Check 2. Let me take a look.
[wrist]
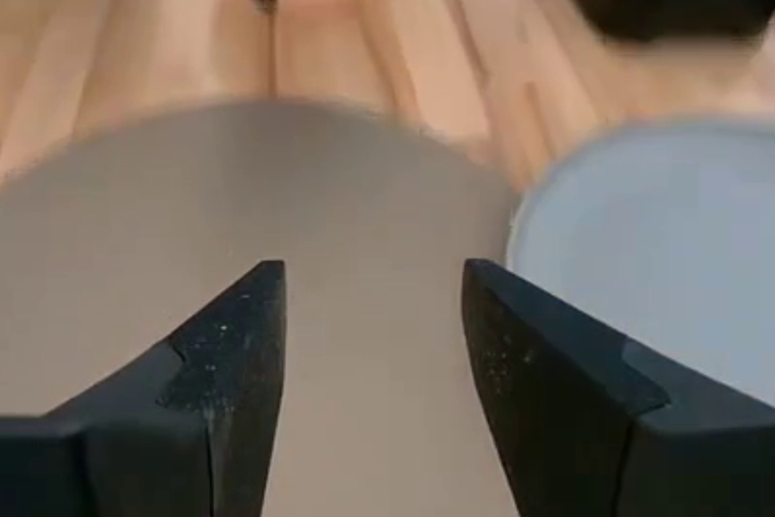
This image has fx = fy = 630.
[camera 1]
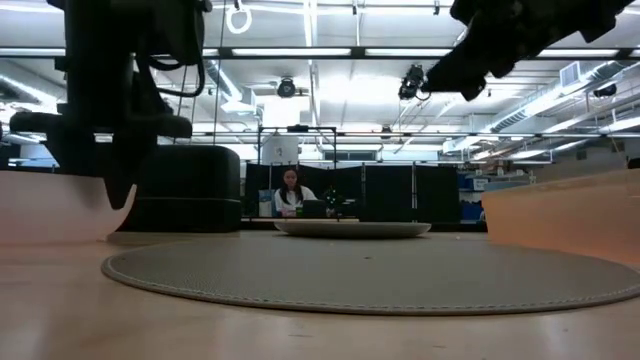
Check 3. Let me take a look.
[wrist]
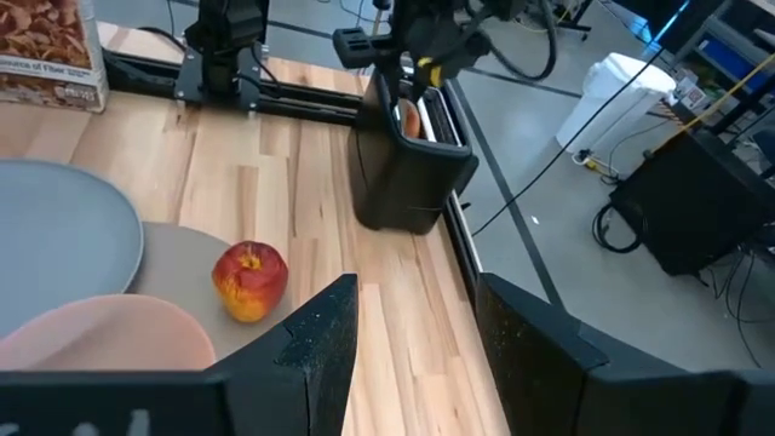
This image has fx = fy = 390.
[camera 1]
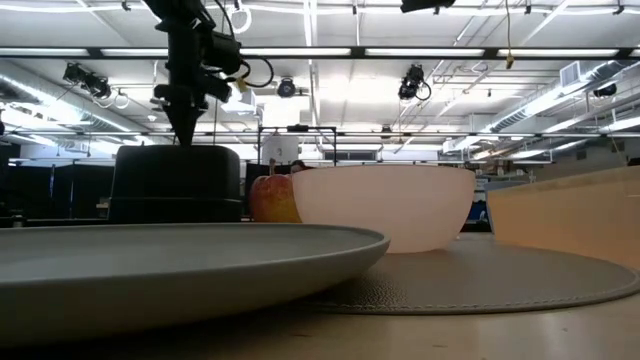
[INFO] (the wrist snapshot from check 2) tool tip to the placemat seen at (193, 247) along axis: 8.6 inches
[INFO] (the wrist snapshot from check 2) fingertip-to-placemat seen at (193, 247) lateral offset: Left 3.2 inches
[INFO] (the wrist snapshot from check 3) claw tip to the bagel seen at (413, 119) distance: 17.2 inches
